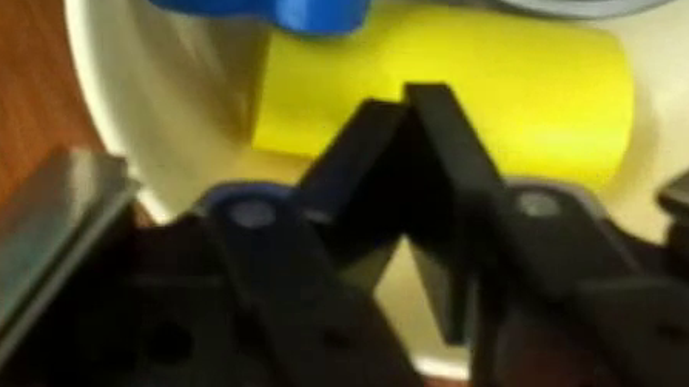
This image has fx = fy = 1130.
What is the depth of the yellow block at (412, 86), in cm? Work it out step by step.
Real span ≈ 6.3 cm
Opposite edges: (258, 69), (635, 112)
Span in pixels = √((635 − 258)² + (112 − 69)²) = 379 px
Depth = focal length × real span / span in pixels = 1130 × 6.3 / 379 = 18.8 cm
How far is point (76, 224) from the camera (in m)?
0.116
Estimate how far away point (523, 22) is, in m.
0.196
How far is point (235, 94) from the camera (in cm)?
19.8
